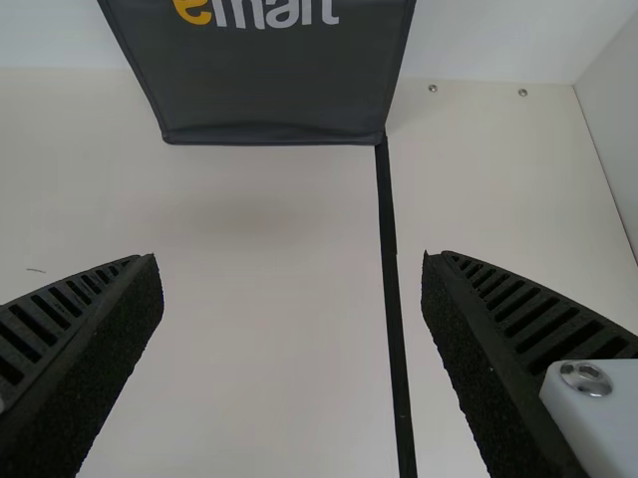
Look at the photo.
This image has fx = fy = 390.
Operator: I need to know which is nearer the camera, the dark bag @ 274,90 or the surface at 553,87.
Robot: dark bag @ 274,90
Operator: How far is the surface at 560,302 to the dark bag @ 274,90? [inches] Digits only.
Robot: 16.3
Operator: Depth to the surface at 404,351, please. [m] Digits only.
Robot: 0.423
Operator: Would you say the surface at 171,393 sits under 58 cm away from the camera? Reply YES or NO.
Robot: YES
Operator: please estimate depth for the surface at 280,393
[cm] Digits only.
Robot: 39.9
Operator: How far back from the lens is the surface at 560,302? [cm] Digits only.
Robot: 8.4
